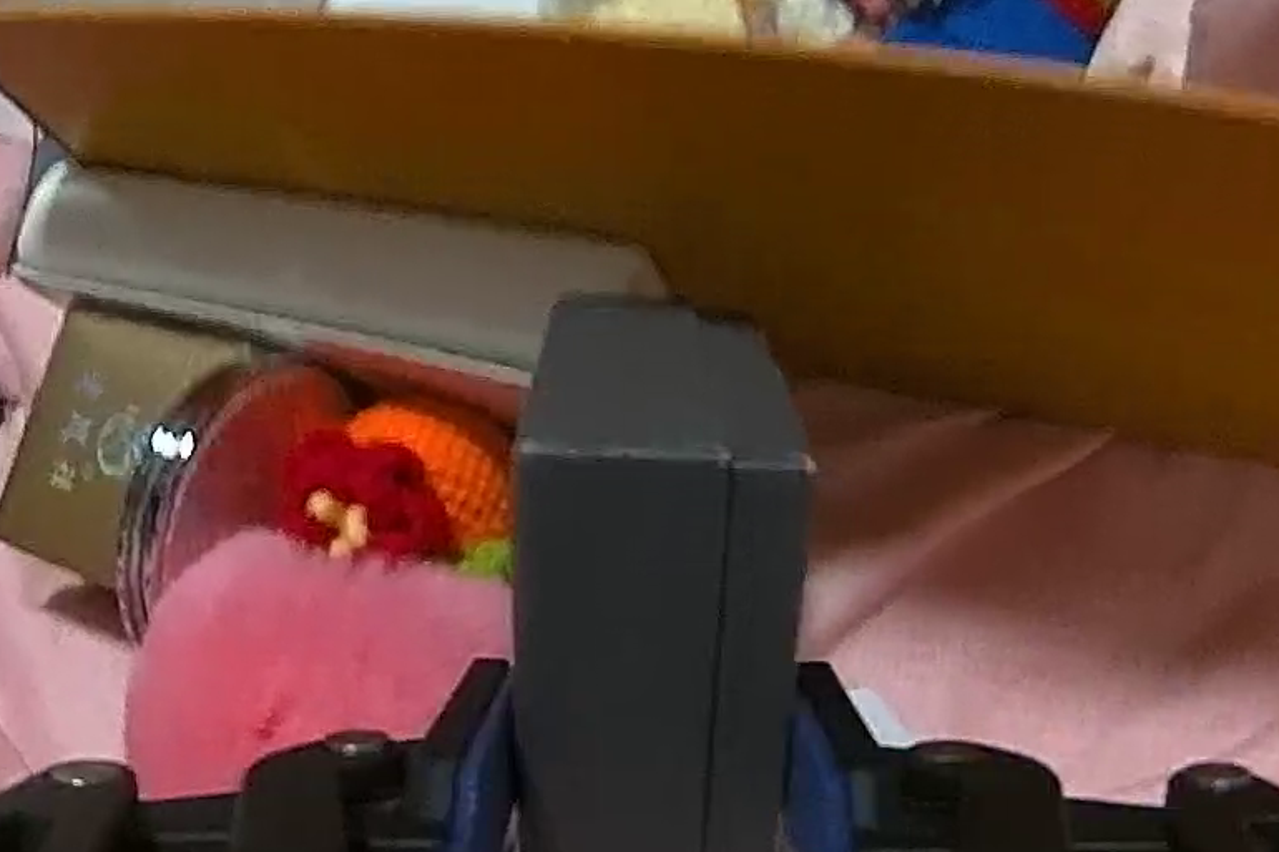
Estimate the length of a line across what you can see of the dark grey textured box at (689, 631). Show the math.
Real size ≈ 2.8 cm
Endpoints: (517, 629), (796, 633)
Size in the image = √((796 - 517)² + (633 - 629)²) = 279 px
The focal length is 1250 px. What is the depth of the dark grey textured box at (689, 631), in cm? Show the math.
Depth = focal length · real size / size in the image = 1250 · 2.8 / 279 = 12.5 cm
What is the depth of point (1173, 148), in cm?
15.0
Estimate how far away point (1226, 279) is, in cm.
17.3
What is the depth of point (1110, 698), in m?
0.217
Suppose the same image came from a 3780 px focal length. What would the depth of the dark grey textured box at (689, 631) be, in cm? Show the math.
Depth = focal length · real size / size in the image = 3780 · 2.8 / 279 = 37.9 cm
